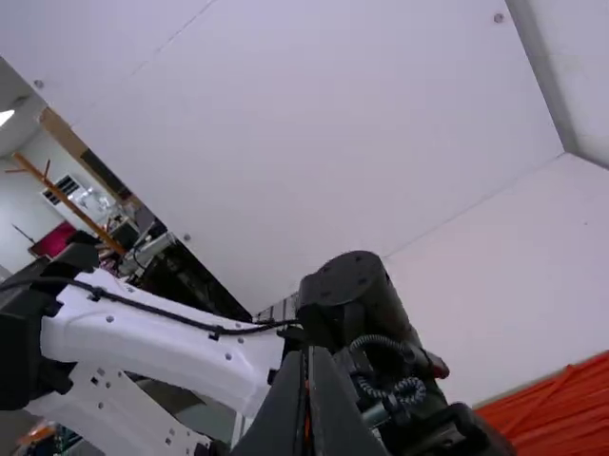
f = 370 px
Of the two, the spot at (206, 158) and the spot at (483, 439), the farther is the spot at (206, 158).
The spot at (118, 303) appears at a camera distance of 291 mm.
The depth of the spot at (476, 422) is 204 mm.
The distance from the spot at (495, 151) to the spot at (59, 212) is 4000 mm.
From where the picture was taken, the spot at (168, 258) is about 2090 mm away.
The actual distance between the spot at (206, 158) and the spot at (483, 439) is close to 661 mm.
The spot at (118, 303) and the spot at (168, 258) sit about 1905 mm from each other.
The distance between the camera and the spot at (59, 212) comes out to 3613 mm.
